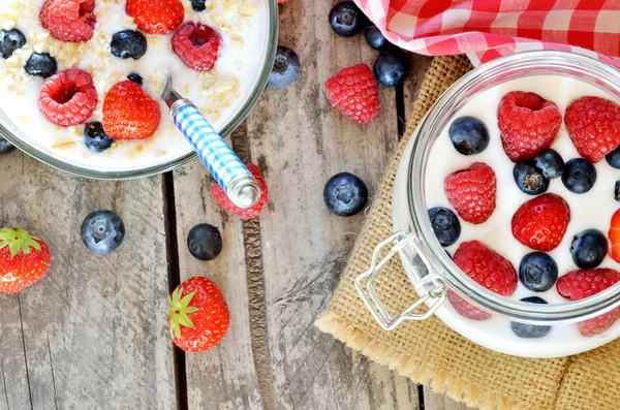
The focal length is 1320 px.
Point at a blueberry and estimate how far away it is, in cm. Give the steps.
Location: (102, 231)
Edge pixels: (82, 240), (123, 224)
Span in the image = sqrt((123 - 82)^2 + (240 - 224)^2) = 44 px
Actual span ≈ 1.6 cm
Depth = focal length * actual span / span in the image = 1320 * 1.6 / 44 = 48.0 cm
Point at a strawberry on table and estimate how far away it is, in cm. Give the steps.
Location: (197, 315)
Edge pixels: (197, 351), (198, 277)
Span in the image = sqrt((198 - 197)^2 + (351 - 277)^2) = 74 px
Actual span ≈ 2.6 cm
Depth = focal length * actual span / span in the image = 1320 * 2.6 / 74 = 46.4 cm
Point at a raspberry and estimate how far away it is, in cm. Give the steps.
Location: (527, 124)
Edge pixels: (522, 160), (530, 93)
Span in the image = sqrt((530 - 522)^2 + (160 - 93)^2) = 67 px
Actual span ≈ 2.1 cm
Depth = focal length * actual span / span in the image = 1320 * 2.1 / 67 = 41.4 cm
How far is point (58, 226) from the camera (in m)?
0.481
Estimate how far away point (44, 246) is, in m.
0.472
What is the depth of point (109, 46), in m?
0.438
